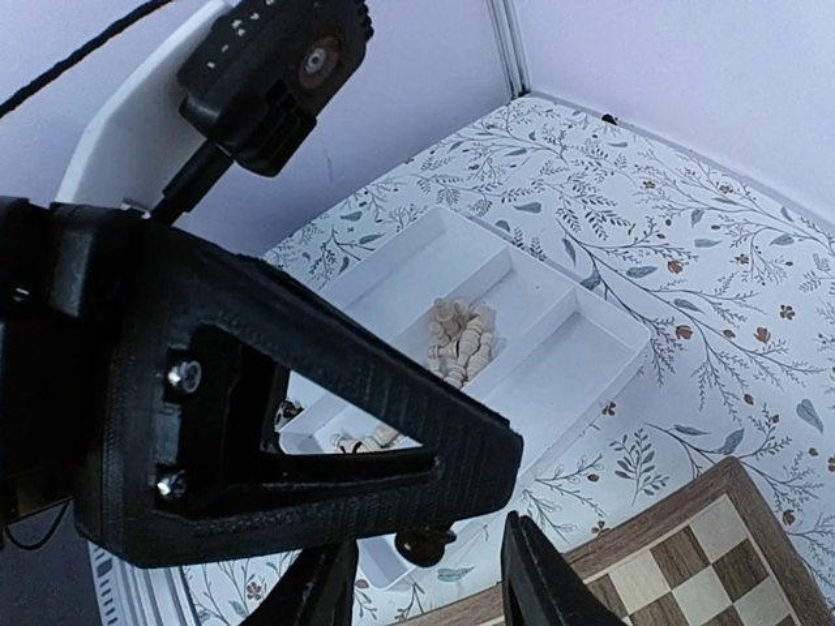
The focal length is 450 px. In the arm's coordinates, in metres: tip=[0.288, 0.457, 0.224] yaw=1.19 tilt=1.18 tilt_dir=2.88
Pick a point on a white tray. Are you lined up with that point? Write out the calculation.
White tray: at (569, 348)
Where the gripper would land if lowered straight down: (425, 537)
Gap right in the picture ≈ 0.066 m
Gap up in the picture ≈ 0.183 m
Picture right, in the arm's axes = (cos(yaw), sin(yaw)) = (cos(1.19), sin(1.19)) = (0.372, 0.928)
Picture up, in the arm's axes = (-sin(yaw), cos(yaw)) = (-0.928, 0.372)
Move = gap right · picture right + gap up · picture up = 0.066 · (0.372, 0.928) + 0.183 · (-0.928, 0.372) = (-0.145, 0.129) m
Goal = tip + move = (0.288, 0.457) + (-0.145, 0.129) = (0.143, 0.586) m
Distance to move = √((-0.145)² + 0.129²) = 0.194 m
Lined up (within 0.02 m)? 0.194 ≥ 0.02, so no
